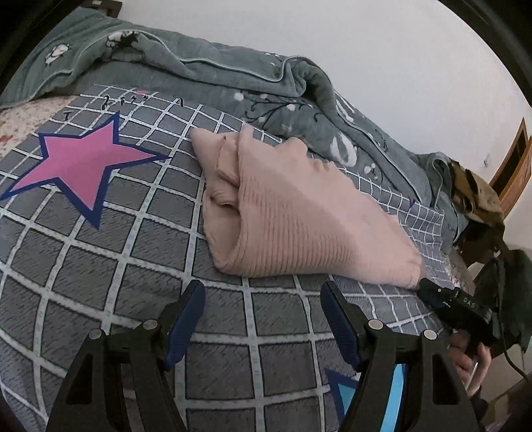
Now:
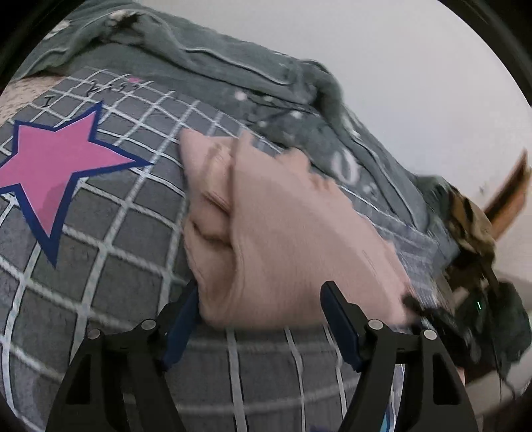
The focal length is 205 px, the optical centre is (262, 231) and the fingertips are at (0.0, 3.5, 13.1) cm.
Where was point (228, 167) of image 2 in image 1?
[235, 153]
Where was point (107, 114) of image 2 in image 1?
[125, 122]
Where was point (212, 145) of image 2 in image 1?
[220, 139]
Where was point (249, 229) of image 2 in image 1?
[253, 204]
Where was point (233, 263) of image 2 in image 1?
[240, 228]
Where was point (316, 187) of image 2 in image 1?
[317, 170]
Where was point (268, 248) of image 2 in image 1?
[271, 218]
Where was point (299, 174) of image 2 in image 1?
[300, 159]
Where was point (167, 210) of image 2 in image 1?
[187, 189]
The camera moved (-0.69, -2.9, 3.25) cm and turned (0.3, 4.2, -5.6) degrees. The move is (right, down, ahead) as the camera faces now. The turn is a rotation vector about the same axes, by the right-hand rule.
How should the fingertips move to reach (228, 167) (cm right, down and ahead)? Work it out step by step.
In image 1: (235, 153)
Lens distortion: too large to triangulate
Depth ~ 16.5 cm
Right of the camera ~ -2.9 cm
Down from the camera ~ -5.3 cm
From the fingertips = (right, down, depth) - fingertips = (-2.9, -5.3, 16.5) - (0.0, 3.5, 13.1) = (-2.9, -8.8, 3.4) cm
Between the fingers? no
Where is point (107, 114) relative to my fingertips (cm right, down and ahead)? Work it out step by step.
In image 1: (125, 122)
Lens distortion: too large to triangulate
Depth ~ 14.6 cm
Right of the camera ~ -16.8 cm
Down from the camera ~ -12.6 cm
From the fingertips = (right, down, depth) - fingertips = (-16.8, -12.6, 14.6) - (0.0, 3.5, 13.1) = (-16.8, -16.1, 1.5) cm
Between the fingers? no
